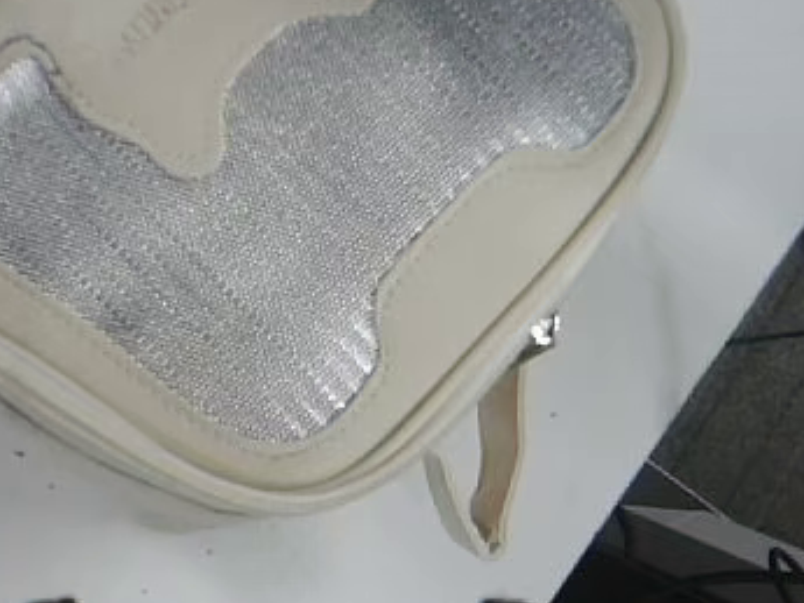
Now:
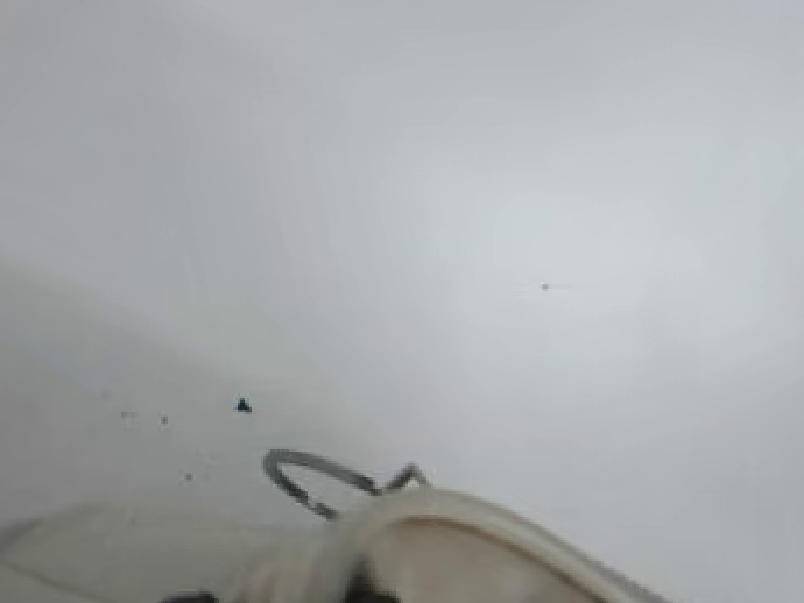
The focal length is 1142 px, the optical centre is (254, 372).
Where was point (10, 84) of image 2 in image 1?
out of view
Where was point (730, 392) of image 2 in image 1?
[715, 50]
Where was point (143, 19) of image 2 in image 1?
out of view
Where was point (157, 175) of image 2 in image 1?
out of view
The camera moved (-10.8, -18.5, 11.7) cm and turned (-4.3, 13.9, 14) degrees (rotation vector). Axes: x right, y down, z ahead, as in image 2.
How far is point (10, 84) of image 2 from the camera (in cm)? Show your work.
Same point in image 1: out of view, so can't triangulate
Depth: about 26.3 cm
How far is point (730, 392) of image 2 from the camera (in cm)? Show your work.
Same point in image 1: (715, 50)
Lens distortion: small
With the camera's turn undone = (715, 50) rotated by (4.3, -13.9, -14) degrees = (330, -90)
Parallax in y = -90 - 392 = -482 px
Pixels from centre = -90 - 372 = -462 px
Depth = (focal length * move down - pixels from centre * move ahead) / parallax = (1142 * (-18.5) - (-462) * 11.7) / (-482) = (-21127 - (-5405.4)) / (-482) = -15721.6 / (-482) = 32.6 cm
